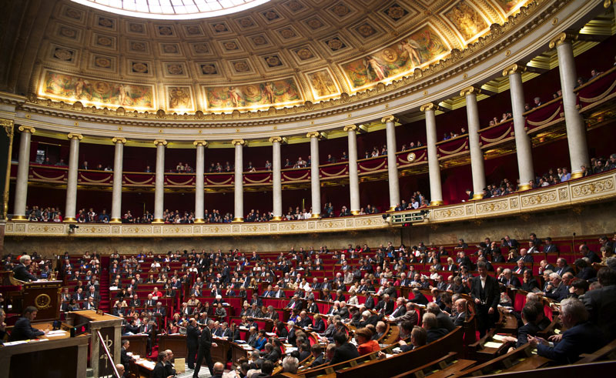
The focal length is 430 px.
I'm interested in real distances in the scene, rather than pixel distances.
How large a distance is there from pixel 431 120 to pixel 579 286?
18.2m

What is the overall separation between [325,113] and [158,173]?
11.8 metres

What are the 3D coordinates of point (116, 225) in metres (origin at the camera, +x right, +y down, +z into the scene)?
(-12.02, 2.27, 26.78)

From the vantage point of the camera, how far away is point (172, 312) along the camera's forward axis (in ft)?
59.5

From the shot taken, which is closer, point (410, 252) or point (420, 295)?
point (420, 295)

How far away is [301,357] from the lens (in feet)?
27.9

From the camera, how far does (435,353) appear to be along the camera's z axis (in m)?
5.45

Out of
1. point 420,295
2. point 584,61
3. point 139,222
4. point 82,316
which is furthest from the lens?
point 139,222

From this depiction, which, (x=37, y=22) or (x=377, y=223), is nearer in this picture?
(x=37, y=22)

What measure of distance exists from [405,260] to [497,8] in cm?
1218

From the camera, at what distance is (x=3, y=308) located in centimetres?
745

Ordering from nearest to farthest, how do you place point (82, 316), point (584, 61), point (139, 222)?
point (82, 316) < point (584, 61) < point (139, 222)

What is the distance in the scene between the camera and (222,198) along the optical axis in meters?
32.9

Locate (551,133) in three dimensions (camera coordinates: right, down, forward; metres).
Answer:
(10.34, -2.35, 18.09)

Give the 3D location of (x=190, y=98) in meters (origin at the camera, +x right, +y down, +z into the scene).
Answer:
(-8.22, -6.30, 29.84)

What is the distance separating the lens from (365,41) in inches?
985

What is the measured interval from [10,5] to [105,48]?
68.4ft

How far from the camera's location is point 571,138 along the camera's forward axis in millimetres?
15562

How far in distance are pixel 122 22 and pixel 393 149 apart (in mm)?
17817

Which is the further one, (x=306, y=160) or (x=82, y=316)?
(x=306, y=160)

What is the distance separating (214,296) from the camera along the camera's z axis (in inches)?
733

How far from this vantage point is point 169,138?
1150 inches

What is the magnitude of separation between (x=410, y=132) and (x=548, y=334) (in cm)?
2327
